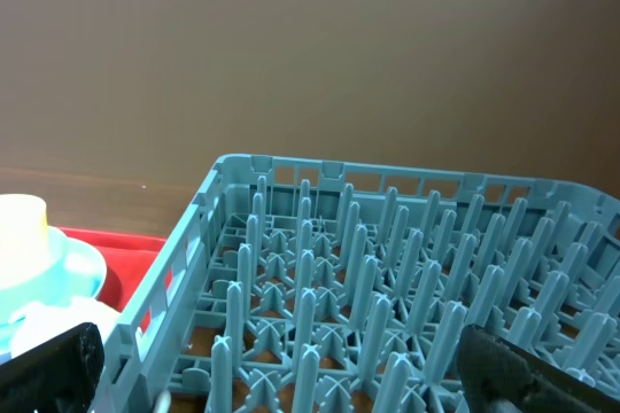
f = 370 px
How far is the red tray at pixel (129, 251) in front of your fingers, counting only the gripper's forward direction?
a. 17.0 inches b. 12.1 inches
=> b
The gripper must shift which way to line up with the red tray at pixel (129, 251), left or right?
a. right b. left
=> b
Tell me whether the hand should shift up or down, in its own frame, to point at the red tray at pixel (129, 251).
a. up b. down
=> b
